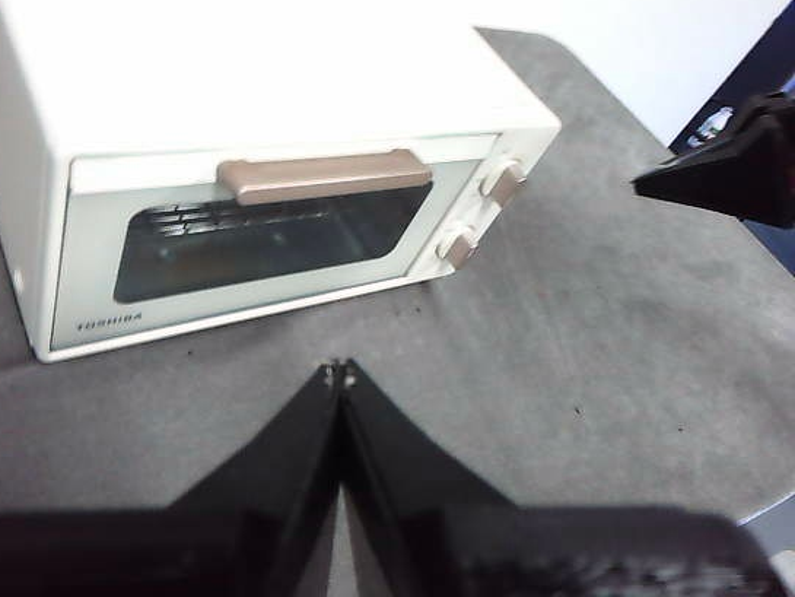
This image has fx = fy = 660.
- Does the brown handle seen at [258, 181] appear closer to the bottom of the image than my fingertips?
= no
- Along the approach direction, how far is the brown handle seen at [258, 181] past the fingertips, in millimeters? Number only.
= 228
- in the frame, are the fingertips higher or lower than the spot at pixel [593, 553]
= higher
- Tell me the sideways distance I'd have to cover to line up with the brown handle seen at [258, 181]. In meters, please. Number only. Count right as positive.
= -0.043
